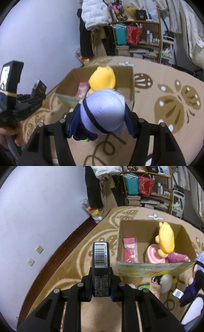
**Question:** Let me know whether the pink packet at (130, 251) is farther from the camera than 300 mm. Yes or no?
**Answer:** no

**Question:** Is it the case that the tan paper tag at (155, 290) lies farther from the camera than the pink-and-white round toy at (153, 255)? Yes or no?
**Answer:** no

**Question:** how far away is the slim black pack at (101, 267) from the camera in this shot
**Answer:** 82 mm

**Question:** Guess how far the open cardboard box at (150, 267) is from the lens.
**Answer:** 134 mm

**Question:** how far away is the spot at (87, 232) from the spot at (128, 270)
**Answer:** 1116 mm

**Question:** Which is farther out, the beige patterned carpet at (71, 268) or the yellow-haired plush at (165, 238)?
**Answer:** the beige patterned carpet

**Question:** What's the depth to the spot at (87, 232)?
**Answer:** 1207 mm

